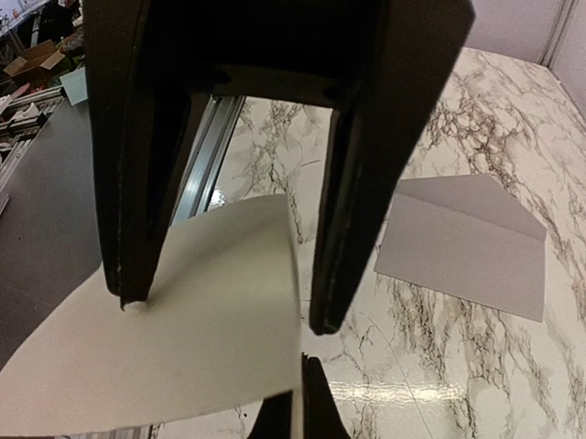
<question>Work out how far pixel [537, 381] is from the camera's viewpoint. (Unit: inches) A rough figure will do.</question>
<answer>9 inches.</answer>
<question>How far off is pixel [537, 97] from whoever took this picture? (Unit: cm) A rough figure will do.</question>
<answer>48 centimetres.</answer>
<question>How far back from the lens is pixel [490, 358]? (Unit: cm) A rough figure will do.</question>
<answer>26 centimetres.</answer>
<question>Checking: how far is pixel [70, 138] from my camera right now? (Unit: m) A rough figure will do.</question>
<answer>0.52 metres.</answer>
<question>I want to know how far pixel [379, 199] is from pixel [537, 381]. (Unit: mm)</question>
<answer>358 millimetres.</answer>
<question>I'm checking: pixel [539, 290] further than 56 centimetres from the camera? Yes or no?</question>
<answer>No.</answer>
